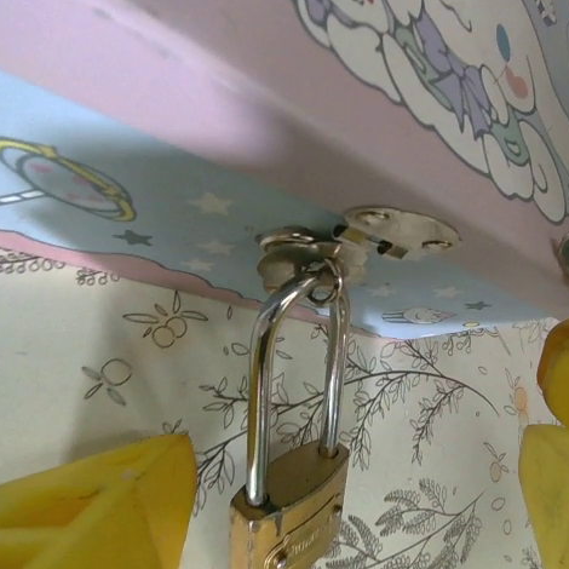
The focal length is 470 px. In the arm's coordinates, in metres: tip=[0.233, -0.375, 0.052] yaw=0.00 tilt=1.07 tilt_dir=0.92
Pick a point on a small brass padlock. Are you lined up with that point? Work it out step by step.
Small brass padlock: pixel (288, 512)
Spot straight below the gripper: (290, 451)
Gap right in the picture ≈ -0.005 m
Gap up in the picture ≈ -0.011 m
Picture right, in the arm's axes = (cos(yaw), sin(yaw)) = (cos(0.00), sin(0.00)) = (1.000, 0.000)
Picture up, in the arm's axes = (-sin(yaw), cos(yaw)) = (0.000, 1.000)
Move = gap right · picture right + gap up · picture up = -0.005 · (1.000, 0.000) + (-0.011) · (0.000, 1.000) = (-0.005, -0.011) m
Target = tip + move = (0.233, -0.375) + (-0.005, -0.011) = (0.228, -0.386) m
Length of the move = √((-0.005)² + (-0.011)²) = 0.012 m
Lined up (within 0.02 m)? 0.012 < 0.02, so yes
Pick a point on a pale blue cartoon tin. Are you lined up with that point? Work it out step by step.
Pale blue cartoon tin: pixel (199, 171)
Spot straight below the gripper: (290, 451)
Gap right in the picture ≈ -0.046 m
Gap up in the picture ≈ 0.037 m
Picture right, in the arm's axes = (cos(yaw), sin(yaw)) = (cos(0.00), sin(0.00)) = (1.000, 0.000)
Picture up, in the arm's axes = (-sin(yaw), cos(yaw)) = (0.000, 1.000)
Move = gap right · picture right + gap up · picture up = -0.046 · (1.000, 0.000) + 0.037 · (0.000, 1.000) = (-0.046, 0.037) m
Target = tip + move = (0.233, -0.375) + (-0.046, 0.037) = (0.187, -0.338) m
Length of the move = √((-0.046)² + 0.037²) = 0.059 m
Lined up (within 0.02 m)? 0.059 ≥ 0.02, so no
